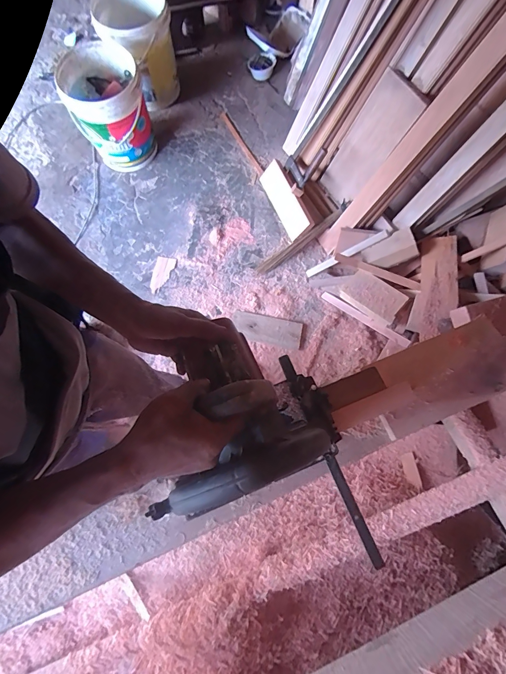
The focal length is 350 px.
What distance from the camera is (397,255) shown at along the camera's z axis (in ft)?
4.02

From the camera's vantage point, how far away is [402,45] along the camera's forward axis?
3.680ft

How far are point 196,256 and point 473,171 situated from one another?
1.03m

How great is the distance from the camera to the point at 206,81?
1.71 meters

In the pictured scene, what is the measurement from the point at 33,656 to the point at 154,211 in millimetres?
1606

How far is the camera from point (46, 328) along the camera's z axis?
1.437 ft

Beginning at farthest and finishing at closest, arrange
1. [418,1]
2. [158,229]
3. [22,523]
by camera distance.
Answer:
[158,229] > [418,1] > [22,523]

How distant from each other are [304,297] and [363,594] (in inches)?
37.96

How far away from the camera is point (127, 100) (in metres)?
1.25

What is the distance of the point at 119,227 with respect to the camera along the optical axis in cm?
148.8

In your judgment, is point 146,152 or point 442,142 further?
point 146,152

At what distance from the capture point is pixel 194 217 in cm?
149.9

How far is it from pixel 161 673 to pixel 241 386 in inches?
39.19

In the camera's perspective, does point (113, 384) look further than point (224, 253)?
No

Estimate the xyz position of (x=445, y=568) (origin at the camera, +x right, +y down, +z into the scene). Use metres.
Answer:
(0.500, 0.602, 0.896)

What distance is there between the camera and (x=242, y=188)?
1.53m

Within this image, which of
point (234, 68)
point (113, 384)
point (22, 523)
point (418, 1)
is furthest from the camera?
point (234, 68)

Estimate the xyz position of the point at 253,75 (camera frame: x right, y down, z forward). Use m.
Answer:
(0.003, -1.258, 1.659)

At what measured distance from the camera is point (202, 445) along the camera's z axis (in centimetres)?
32.7

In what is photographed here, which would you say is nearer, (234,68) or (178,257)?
(178,257)

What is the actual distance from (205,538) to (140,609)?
0.23 metres

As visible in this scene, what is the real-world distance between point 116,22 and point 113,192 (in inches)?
25.94

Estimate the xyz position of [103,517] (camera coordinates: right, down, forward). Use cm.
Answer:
(-25.3, 30.5, 58.5)
